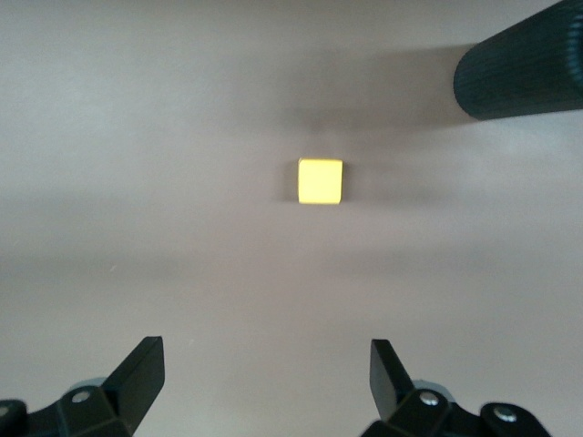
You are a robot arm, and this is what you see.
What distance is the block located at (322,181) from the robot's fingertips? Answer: About 27.2 centimetres
